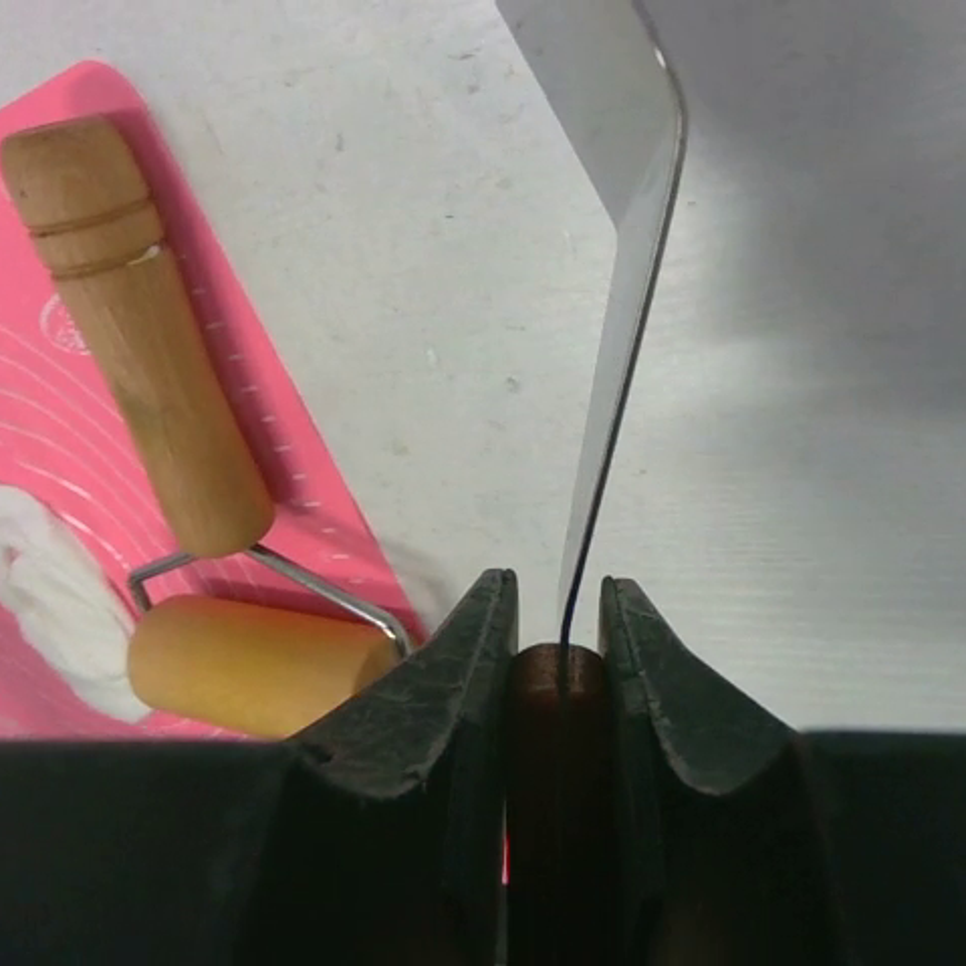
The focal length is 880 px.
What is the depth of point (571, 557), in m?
0.229
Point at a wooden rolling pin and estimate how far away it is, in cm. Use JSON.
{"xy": [69, 166], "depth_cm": 19.2}
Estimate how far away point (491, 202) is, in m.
0.183
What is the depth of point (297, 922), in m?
0.037
